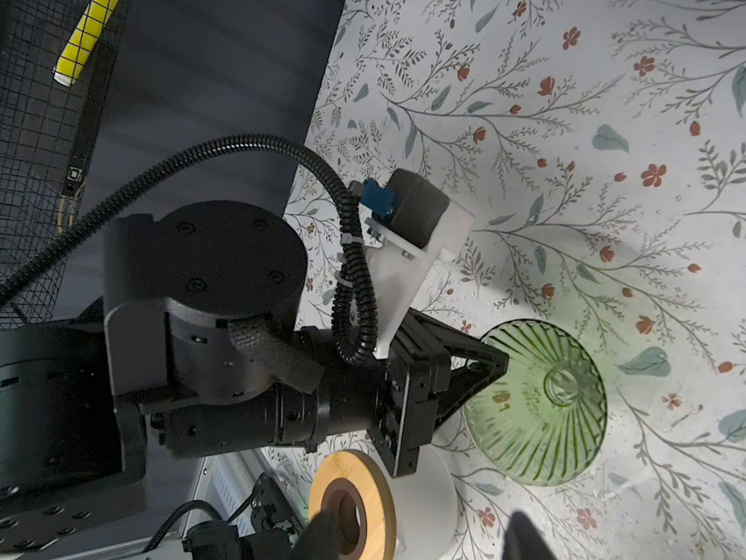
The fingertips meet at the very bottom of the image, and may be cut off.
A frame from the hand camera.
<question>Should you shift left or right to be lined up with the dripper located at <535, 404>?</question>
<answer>Right, no doubt.</answer>
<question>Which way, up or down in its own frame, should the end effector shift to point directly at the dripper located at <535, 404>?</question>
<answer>It's down.</answer>
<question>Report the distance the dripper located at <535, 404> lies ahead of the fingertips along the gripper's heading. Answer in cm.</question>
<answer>About 17.0 centimeters.</answer>
